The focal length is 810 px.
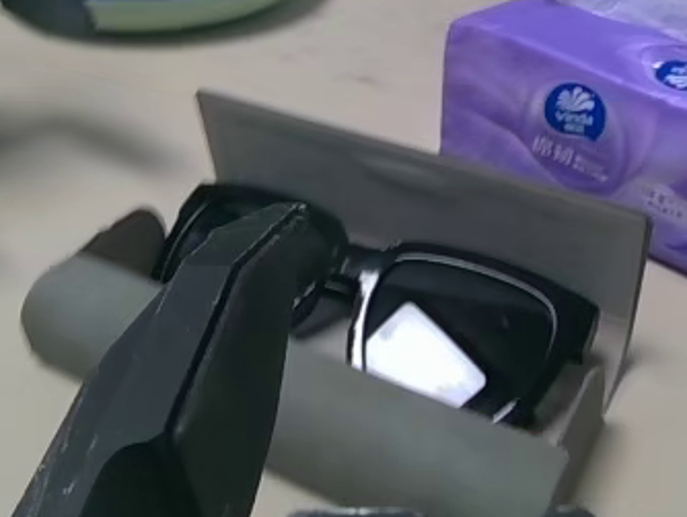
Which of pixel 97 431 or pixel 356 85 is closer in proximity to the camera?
pixel 97 431

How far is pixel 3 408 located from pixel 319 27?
29.9cm

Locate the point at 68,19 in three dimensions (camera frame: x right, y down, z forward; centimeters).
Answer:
(-9.8, -8.5, 29.2)

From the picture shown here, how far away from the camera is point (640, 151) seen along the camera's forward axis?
0.26m

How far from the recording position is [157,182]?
32.4 cm

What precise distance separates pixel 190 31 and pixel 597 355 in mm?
309

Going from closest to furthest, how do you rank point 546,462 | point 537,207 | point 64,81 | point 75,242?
point 546,462 → point 537,207 → point 75,242 → point 64,81

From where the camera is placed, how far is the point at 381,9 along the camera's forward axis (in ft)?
1.60

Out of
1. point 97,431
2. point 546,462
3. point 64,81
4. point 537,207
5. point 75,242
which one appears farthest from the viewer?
point 64,81

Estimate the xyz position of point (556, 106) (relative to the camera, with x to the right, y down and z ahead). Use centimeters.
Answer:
(7.7, -5.5, 28.4)

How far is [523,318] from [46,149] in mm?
222

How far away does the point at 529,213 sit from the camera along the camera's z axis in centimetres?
22.4

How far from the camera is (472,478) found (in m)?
0.18

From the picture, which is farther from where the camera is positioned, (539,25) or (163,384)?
(539,25)

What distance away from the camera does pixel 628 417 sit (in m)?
0.22

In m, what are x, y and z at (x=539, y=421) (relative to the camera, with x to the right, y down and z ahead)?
(0.050, 0.041, 0.207)

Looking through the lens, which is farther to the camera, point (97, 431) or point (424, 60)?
point (424, 60)

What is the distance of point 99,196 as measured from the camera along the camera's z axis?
1.036 feet

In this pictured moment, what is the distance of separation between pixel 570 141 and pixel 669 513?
0.446 feet

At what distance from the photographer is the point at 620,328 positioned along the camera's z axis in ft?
0.76

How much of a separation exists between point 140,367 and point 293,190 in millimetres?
177

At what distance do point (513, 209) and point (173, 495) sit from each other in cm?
16.0

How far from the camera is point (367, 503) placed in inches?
7.56
